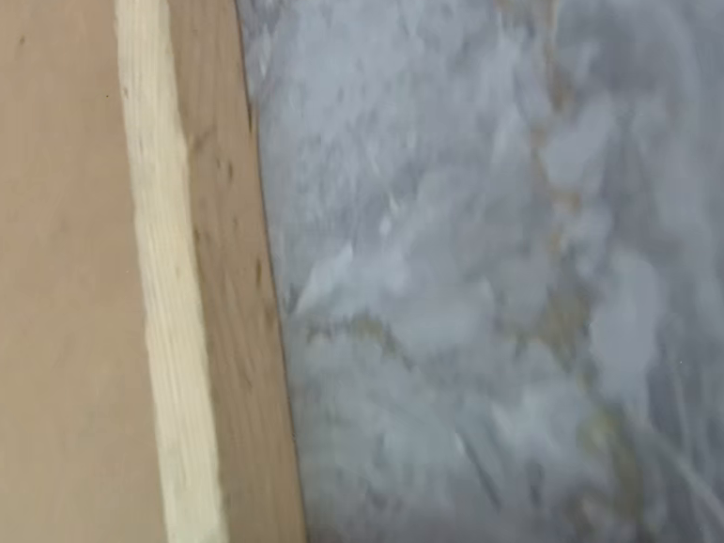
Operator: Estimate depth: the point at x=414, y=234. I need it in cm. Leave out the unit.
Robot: 10.2
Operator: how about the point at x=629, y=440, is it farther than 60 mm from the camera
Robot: Yes.
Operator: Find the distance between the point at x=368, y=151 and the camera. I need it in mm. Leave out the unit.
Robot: 106
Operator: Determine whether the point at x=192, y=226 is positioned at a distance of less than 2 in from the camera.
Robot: No.
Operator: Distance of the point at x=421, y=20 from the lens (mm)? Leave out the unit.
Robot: 103
